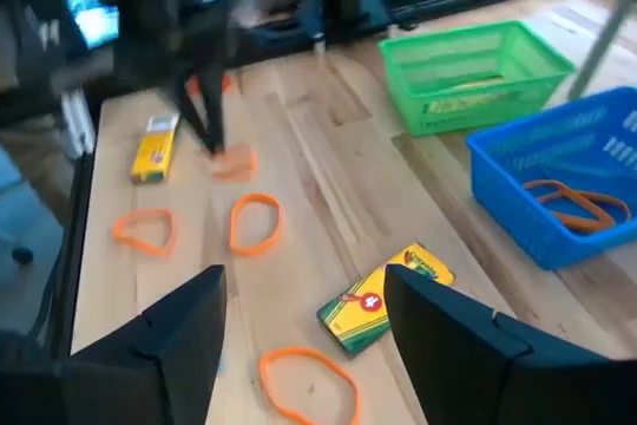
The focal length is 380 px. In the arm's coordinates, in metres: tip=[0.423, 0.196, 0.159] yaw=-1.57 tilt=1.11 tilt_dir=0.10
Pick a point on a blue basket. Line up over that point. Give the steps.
Blue basket: pixel (577, 145)
Going straight down, the gripper lands: below the image
Error right in the image ≈ 0.227 m
Error up in the image ≈ 0.210 m
Image right, in the arm's axes = (cos(yaw), sin(yaw)) = (cos(-1.57), sin(-1.57)) = (0.001, -1.000)
Image up, in the arm's axes = (-sin(yaw), cos(yaw)) = (1.000, 0.001)
Move = error right × image right + error up × image up = 0.227 × (0.001, -1.000) + 0.210 × (1.000, 0.001) = (0.210, -0.227) m
Target = tip + move = (0.423, 0.196) + (0.210, -0.227) = (0.633, -0.031) m
Length of the move = √(0.210² + (-0.227)²) = 0.309 m
Lined up before moving (within 0.02 m)? 0.309 ≥ 0.02, so no
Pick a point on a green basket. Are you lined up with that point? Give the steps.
Green basket: pixel (474, 76)
Going straight down, the gripper lands: below the image
Error right in the image ≈ 0.190 m
Error up in the image ≈ 0.354 m
Image right, in the arm's axes = (cos(yaw), sin(yaw)) = (cos(-1.57), sin(-1.57)) = (0.001, -1.000)
Image up, in the arm's axes = (-sin(yaw), cos(yaw)) = (1.000, 0.001)
Move = error right × image right + error up × image up = 0.190 × (0.001, -1.000) + 0.354 × (1.000, 0.001) = (0.354, -0.190) m
Target = tip + move = (0.423, 0.196) + (0.354, -0.190) = (0.777, 0.006) m
Length of the move = √(0.354² + (-0.190)²) = 0.402 m
Lined up (within 0.02 m)? 0.402 ≥ 0.02, so no
